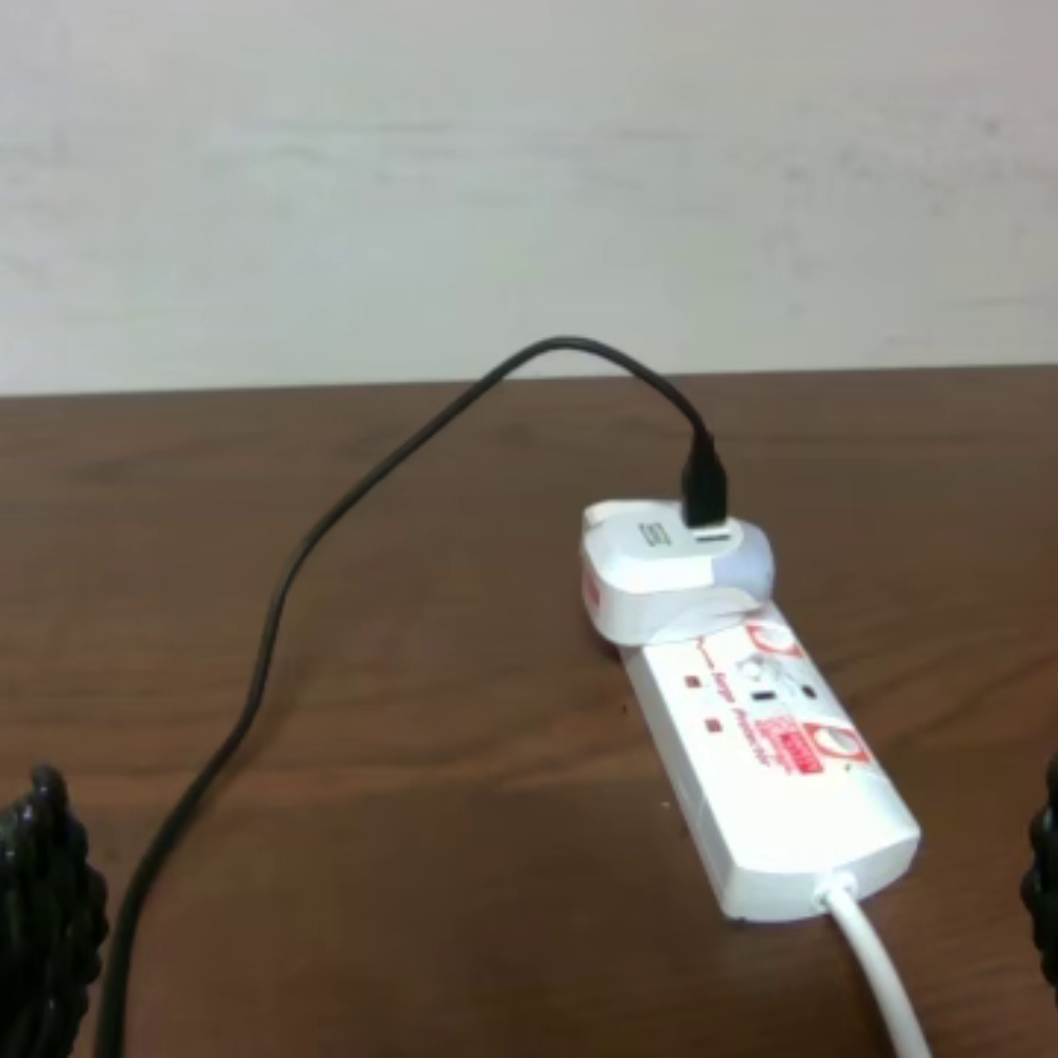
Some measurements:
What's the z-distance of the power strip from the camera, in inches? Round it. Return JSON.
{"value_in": 11}
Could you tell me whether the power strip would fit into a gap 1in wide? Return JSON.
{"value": false}
